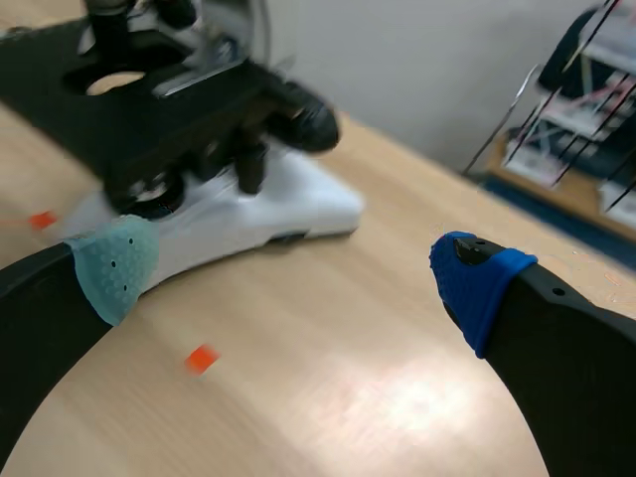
Question: Looking at this photo, is the spot at pixel (554, 224) or the microscope at (230, 213) farther from where the picture was taken?
Answer: spot at pixel (554, 224)

Question: how far the spot at pixel (88, 165) from the microscope at (230, 213)
(Unit: cm)
Answer: 15.9

Question: does the spot at pixel (292, 144) sit further than 20 cm away from the lens
Yes or no?
Answer: yes

